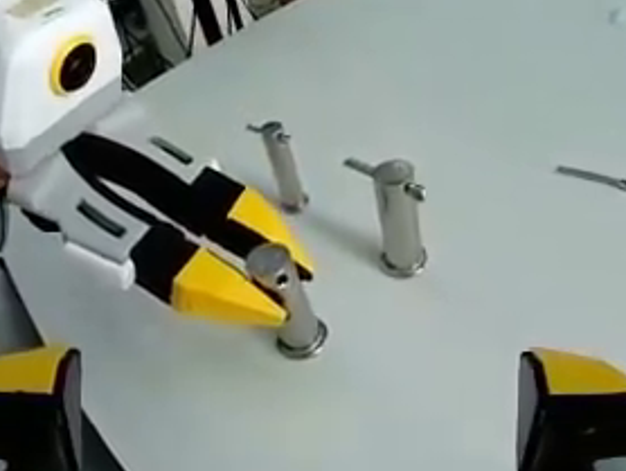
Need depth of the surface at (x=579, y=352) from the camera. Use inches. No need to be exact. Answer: 8 in
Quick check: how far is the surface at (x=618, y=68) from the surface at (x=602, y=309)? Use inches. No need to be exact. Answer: 10 in
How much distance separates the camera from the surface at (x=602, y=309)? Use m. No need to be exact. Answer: 0.21 m
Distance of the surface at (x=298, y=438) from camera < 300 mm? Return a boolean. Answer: true
